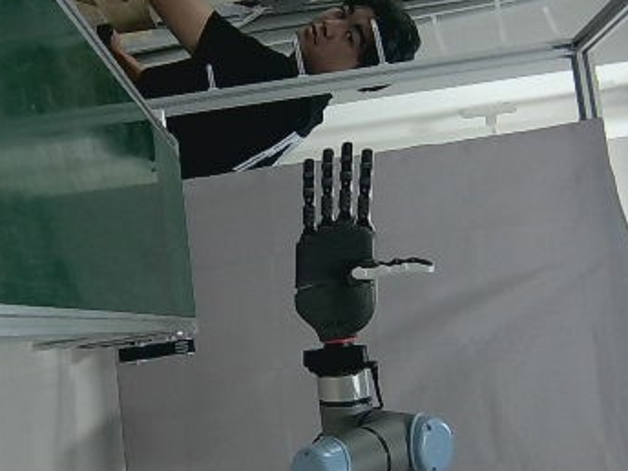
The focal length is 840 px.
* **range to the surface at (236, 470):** 58 inches.
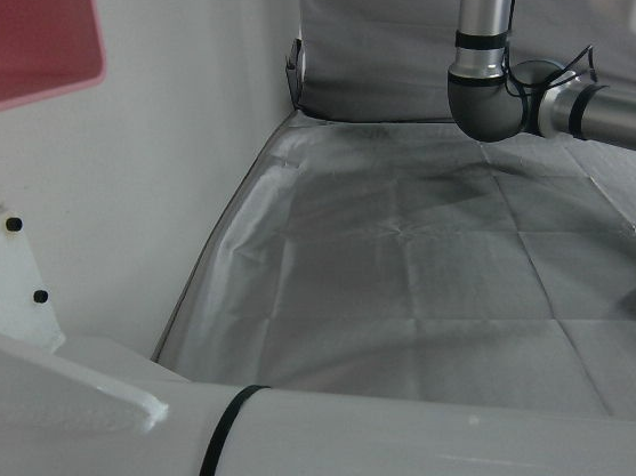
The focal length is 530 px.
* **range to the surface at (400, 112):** 49 inches.
